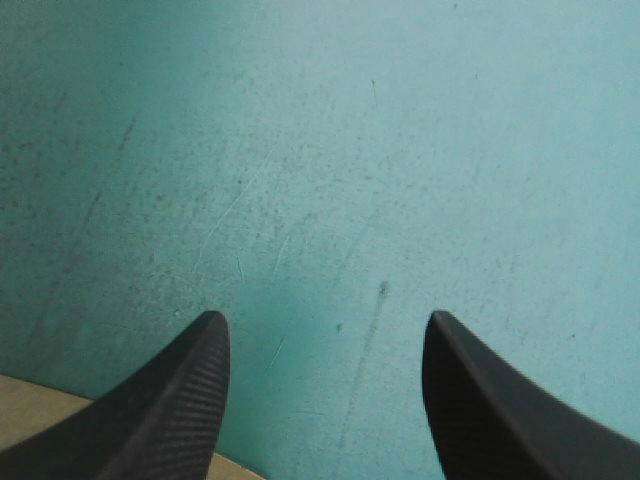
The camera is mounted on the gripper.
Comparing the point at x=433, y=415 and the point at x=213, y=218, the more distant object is the point at x=213, y=218.
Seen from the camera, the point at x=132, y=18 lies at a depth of 33.5 cm.
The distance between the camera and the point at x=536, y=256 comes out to 34.4 cm.
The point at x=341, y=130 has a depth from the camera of 34.3 cm.
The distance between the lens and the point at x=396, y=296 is 32.8 cm.
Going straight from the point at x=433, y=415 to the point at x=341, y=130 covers 25.4 cm.
